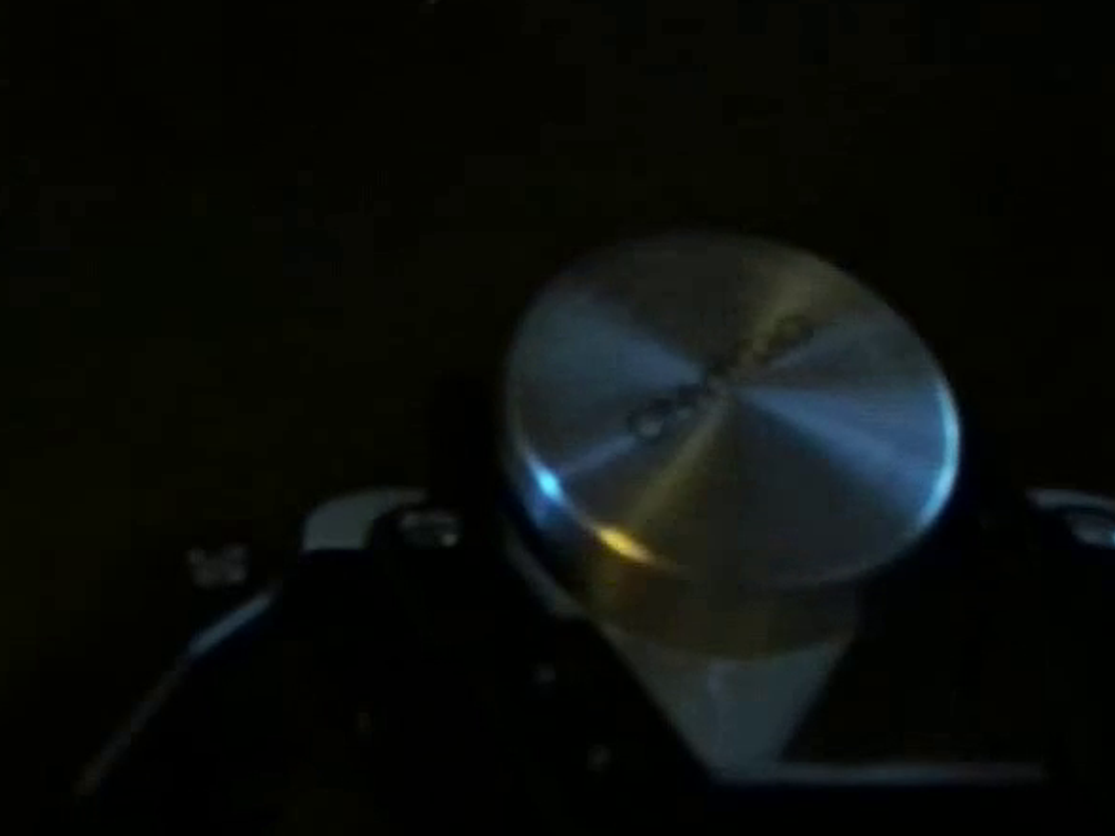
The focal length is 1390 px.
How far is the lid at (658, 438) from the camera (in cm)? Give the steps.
True span ≈ 4.0 cm
Opposite edges: (514, 341), (870, 582)
Span in pixels = √((870 - 514)² + (582 - 341)²) = 430 px
Distance from the camera = focal length × true span / span in pixels = 1390 × 4.0 / 430 = 12.9 cm
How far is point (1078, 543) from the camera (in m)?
0.12
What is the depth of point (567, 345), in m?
0.14
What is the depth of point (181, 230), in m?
0.26
